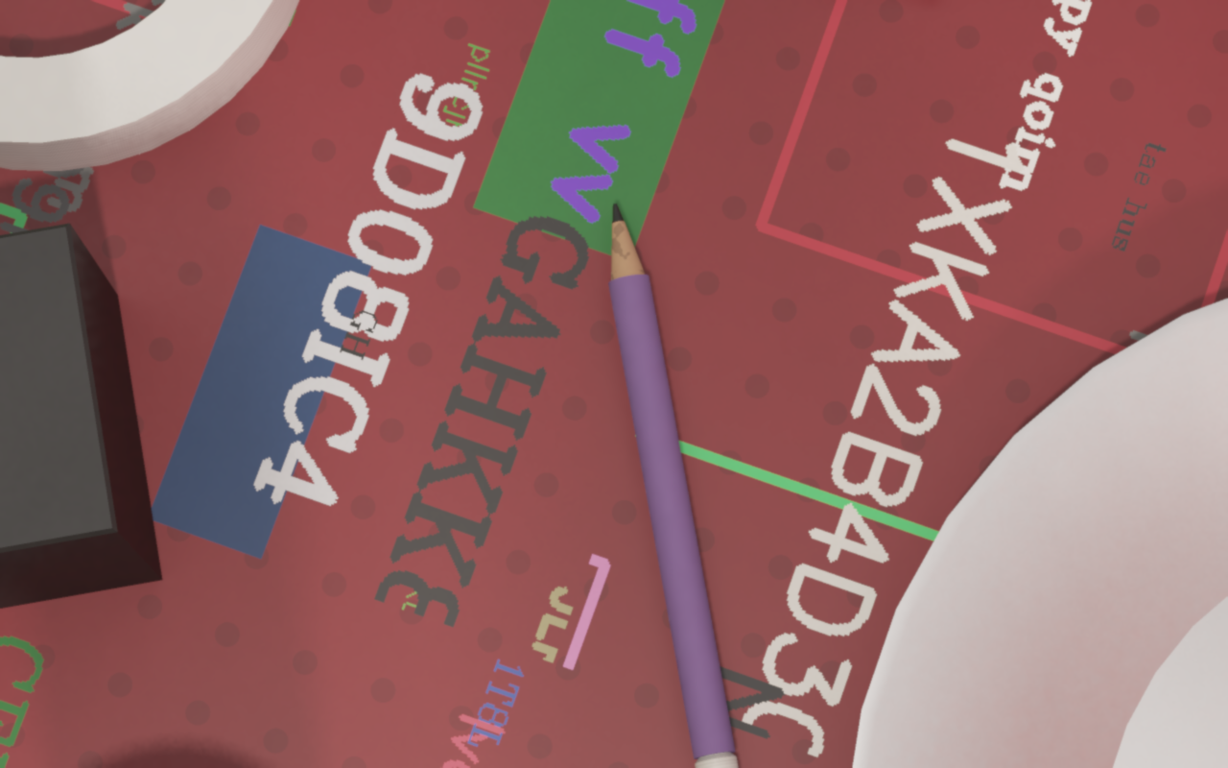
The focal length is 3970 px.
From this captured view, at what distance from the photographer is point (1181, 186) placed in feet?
2.66

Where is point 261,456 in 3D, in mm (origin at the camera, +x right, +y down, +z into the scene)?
(-71, 15, 803)

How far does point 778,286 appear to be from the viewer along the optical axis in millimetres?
807

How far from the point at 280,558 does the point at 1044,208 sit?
0.560 ft

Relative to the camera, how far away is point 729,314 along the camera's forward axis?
807mm

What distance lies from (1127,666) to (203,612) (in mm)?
185

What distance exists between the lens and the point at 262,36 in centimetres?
80.4

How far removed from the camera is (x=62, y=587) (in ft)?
2.57

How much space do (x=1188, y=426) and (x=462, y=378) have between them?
0.15 metres

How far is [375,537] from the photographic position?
0.80 metres

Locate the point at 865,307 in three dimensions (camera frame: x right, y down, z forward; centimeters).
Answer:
(5.1, -1.6, 80.6)

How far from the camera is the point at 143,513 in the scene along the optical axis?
78.3 centimetres

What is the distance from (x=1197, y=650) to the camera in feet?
2.59

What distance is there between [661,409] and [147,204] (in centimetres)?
11.5

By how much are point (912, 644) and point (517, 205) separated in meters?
0.12

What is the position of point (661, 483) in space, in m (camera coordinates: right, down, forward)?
(0.009, 0.020, 0.792)

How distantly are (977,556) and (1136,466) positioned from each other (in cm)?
3.7

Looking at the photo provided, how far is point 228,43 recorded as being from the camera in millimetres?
794
